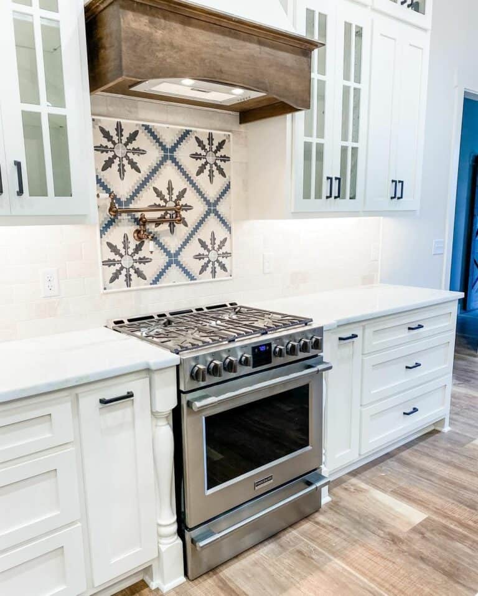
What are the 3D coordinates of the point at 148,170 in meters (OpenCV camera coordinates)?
(-0.44, -0.62, 2.36)

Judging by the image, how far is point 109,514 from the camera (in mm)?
1786

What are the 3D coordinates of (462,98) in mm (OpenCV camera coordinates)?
(1847, -1653, 3994)

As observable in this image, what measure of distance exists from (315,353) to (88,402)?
3.54 ft

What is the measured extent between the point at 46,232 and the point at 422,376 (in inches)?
90.9

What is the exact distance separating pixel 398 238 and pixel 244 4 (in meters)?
2.18

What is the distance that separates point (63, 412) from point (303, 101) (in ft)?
5.74

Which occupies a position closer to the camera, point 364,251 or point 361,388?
point 361,388

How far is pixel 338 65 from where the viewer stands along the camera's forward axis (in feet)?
8.63

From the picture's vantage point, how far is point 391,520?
236 centimetres

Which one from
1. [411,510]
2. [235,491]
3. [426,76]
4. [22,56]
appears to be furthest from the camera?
[426,76]

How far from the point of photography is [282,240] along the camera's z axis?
296 cm

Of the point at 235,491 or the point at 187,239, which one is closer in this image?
the point at 235,491

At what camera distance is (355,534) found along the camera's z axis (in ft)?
7.40

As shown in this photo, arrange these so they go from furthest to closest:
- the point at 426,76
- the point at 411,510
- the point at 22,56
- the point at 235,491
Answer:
the point at 426,76, the point at 411,510, the point at 235,491, the point at 22,56

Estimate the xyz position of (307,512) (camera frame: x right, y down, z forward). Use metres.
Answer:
(0.34, 1.06, 2.37)

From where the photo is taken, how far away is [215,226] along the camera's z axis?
2652 mm

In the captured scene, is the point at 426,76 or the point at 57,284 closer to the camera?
the point at 57,284

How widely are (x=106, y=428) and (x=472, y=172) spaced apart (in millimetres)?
5793

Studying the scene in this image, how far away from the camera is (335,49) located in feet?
8.49

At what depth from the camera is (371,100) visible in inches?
112

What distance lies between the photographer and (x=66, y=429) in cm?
163

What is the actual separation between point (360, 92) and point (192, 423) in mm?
2089
